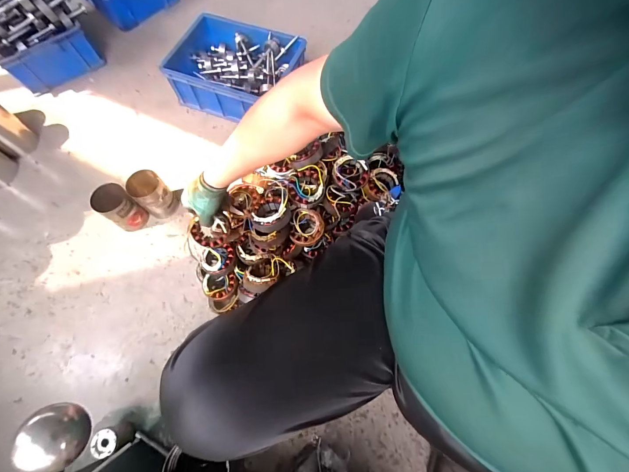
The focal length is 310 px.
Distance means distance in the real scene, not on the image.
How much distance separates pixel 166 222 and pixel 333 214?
520 mm

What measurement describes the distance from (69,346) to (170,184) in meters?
0.547

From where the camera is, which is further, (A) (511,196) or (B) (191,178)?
(B) (191,178)

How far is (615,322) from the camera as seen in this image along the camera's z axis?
18.0 cm

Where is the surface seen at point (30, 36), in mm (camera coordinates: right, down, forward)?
(-949, -667, 1001)

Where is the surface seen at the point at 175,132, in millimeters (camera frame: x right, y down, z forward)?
(-496, -368, 1077)

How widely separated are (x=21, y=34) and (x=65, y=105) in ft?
0.735

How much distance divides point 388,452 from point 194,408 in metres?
0.608

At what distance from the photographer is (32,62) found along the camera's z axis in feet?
3.378

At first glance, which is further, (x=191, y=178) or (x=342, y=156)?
(x=191, y=178)

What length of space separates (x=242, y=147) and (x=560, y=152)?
418 mm

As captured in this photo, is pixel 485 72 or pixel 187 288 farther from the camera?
pixel 187 288

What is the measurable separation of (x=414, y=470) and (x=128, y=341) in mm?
767

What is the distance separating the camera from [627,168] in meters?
0.154

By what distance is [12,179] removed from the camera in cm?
97.9

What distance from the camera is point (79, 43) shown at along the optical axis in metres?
1.083

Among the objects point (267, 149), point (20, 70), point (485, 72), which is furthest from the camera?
point (20, 70)

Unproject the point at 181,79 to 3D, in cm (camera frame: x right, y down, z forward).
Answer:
(-41.7, -49.0, 94.8)

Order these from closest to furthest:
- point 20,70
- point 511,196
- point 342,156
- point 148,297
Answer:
point 511,196
point 342,156
point 148,297
point 20,70

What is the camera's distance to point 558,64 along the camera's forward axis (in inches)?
6.07

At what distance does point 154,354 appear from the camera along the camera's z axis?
0.764 metres

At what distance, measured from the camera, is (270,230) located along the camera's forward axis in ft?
2.146

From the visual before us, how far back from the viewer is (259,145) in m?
0.471
